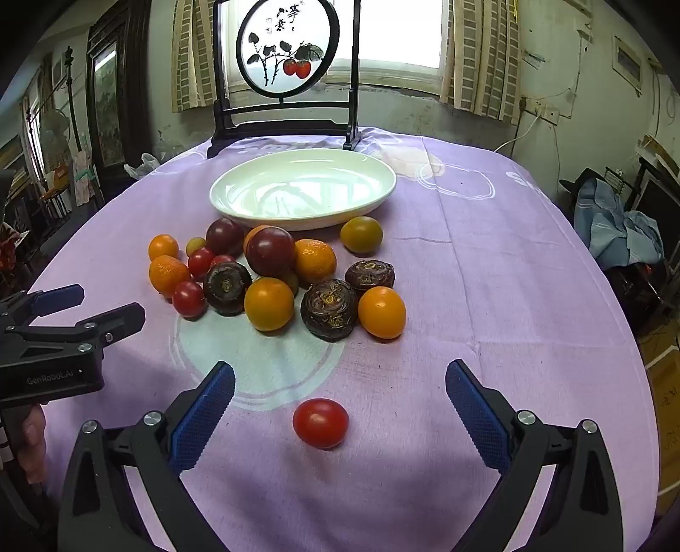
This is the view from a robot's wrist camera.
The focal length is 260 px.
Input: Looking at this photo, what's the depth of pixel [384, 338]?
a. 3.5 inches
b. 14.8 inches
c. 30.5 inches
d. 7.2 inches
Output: d
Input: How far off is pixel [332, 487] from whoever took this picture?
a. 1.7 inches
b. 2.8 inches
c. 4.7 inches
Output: c
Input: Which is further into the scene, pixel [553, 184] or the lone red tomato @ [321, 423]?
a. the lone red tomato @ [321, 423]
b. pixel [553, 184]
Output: b
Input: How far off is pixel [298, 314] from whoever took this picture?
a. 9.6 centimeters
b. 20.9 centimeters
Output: b
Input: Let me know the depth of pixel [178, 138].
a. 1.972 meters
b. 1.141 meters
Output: b
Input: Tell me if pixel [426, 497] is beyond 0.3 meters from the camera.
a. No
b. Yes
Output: a
